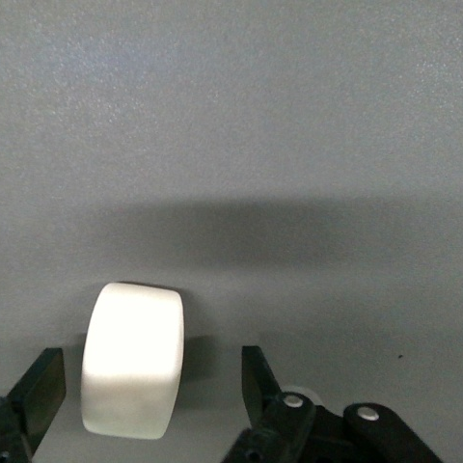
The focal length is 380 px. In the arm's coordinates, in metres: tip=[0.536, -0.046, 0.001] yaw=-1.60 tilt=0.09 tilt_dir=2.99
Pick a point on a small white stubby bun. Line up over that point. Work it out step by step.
Small white stubby bun: at (134, 359)
Where the gripper would land: (154, 376)
Offset right in the picture ≈ -0.005 m
Offset up in the picture ≈ 0.023 m
Picture right, in the arm's axes = (cos(yaw), sin(yaw)) = (cos(-1.60), sin(-1.60)) = (-0.029, -1.000)
Picture up, in the arm's axes = (-sin(yaw), cos(yaw)) = (1.000, -0.029)
Move = offset right × picture right + offset up × picture up = -0.005 × (-0.029, -1.000) + 0.023 × (1.000, -0.029) = (0.023, 0.004) m
Goal = tip + move = (0.536, -0.046) + (0.023, 0.004) = (0.559, -0.042) m
Length of the move = √(0.023² + 0.004²) = 0.023 m
Lined up already (within 0.02 m)? 0.023 ≥ 0.02, so no
